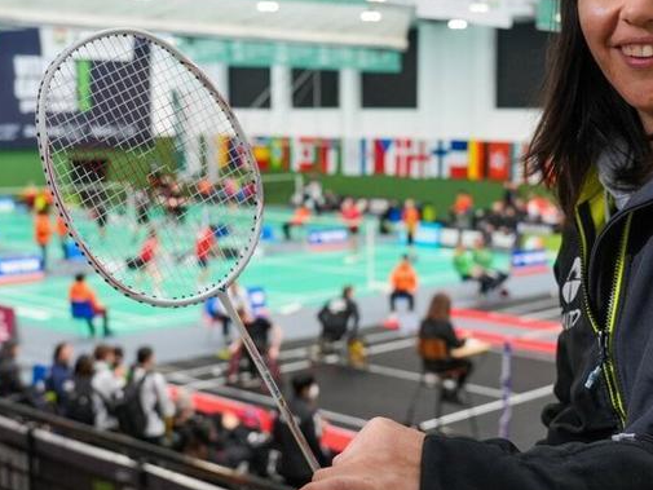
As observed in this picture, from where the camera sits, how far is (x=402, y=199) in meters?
42.2

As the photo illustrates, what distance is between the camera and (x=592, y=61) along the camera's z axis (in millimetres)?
1618

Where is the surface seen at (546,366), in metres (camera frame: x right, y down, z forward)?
(3.45, 1.91, 18.43)

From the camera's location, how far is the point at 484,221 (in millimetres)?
34040

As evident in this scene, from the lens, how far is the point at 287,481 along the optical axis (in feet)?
29.8

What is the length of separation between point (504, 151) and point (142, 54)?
37.8 m

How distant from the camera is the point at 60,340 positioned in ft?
65.8

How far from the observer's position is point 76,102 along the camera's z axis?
219 centimetres

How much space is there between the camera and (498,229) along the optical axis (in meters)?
33.7

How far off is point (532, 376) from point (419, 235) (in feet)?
53.8

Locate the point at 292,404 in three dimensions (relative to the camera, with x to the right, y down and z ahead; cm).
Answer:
(-31, 151, 1134)

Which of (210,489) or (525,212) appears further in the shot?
(525,212)

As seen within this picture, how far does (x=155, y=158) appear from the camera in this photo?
2.34 metres

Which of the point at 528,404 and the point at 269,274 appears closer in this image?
the point at 528,404

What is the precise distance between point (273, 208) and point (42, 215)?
16913 millimetres

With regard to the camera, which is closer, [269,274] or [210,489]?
[210,489]

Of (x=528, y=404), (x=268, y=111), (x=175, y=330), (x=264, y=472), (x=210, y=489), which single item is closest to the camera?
(x=210, y=489)

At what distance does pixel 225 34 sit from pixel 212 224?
23.3 metres

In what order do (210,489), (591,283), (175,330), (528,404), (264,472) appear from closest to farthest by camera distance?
(591,283) < (210,489) < (264,472) < (528,404) < (175,330)

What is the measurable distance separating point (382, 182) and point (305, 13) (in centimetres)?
1792

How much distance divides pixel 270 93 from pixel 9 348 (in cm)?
3182

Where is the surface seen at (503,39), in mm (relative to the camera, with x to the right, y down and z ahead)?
(5732, -6644, 38307)

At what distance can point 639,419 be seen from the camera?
123cm
